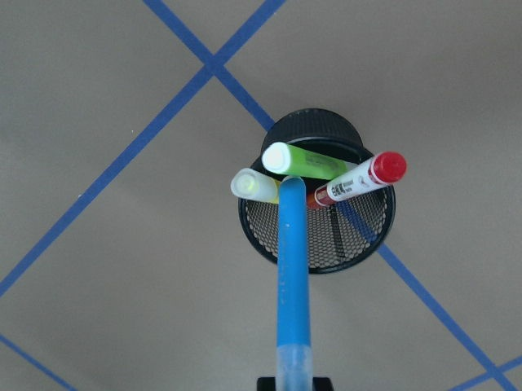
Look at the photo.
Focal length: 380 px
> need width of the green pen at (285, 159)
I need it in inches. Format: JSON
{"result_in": 0.5}
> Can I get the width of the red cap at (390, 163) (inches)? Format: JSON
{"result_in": 0.6}
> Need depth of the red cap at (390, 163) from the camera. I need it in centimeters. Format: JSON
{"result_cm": 17.0}
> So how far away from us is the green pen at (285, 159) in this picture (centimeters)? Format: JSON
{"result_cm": 18.6}
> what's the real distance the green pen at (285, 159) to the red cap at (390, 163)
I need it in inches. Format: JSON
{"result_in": 1.9}
